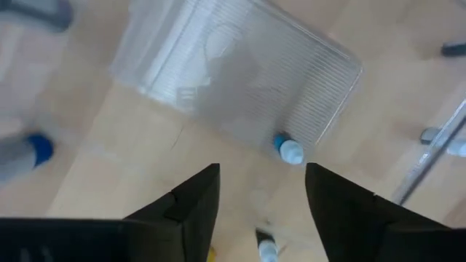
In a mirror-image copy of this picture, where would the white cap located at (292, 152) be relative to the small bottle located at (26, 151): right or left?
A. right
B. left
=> B
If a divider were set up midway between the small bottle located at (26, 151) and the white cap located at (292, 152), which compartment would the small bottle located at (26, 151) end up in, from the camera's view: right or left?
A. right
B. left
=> B
